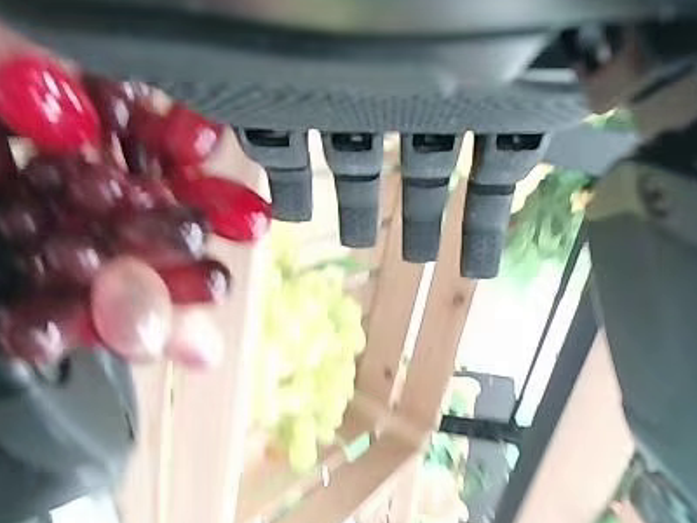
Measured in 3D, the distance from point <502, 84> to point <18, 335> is 17 cm.
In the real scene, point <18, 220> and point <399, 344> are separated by 53 cm, point to point.
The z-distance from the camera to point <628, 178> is 7 cm.
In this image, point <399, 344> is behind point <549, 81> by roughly 60 cm.
